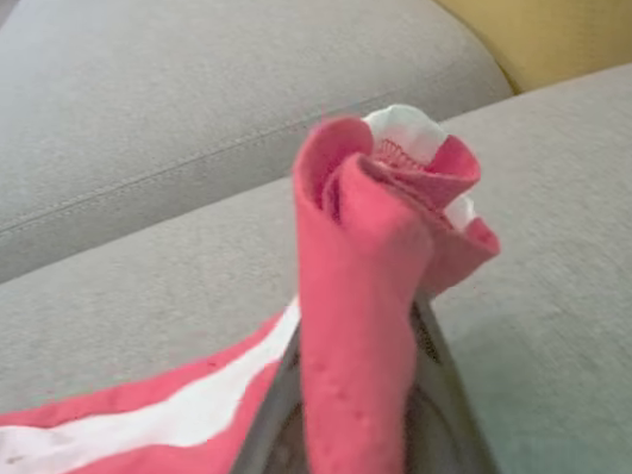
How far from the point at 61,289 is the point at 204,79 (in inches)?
10.25

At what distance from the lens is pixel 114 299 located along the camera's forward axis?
280 mm

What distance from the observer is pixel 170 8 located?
65.4 centimetres

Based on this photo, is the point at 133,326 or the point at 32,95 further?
the point at 32,95

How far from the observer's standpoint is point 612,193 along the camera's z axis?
0.244 m

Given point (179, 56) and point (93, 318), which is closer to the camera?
point (93, 318)

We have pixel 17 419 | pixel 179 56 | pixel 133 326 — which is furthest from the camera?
pixel 179 56

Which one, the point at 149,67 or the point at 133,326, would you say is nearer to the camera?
the point at 133,326

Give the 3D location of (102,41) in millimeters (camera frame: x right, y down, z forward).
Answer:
(-221, -204, 625)

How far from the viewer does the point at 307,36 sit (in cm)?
52.5

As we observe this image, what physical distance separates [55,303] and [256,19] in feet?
1.247

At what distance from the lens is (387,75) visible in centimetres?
47.9

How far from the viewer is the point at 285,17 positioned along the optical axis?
56.7cm

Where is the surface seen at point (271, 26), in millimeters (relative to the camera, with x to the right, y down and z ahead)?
(-41, -198, 554)

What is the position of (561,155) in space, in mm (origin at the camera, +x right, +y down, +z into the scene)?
(120, -40, 279)

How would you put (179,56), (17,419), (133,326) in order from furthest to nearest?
1. (179,56)
2. (133,326)
3. (17,419)

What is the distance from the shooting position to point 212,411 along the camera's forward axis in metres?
0.163

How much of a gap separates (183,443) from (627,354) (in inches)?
5.39

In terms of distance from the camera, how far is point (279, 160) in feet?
1.542

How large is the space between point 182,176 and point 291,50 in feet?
0.490

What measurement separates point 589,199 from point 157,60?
16.86 inches

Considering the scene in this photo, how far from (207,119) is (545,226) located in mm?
313

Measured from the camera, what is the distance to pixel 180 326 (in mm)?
246
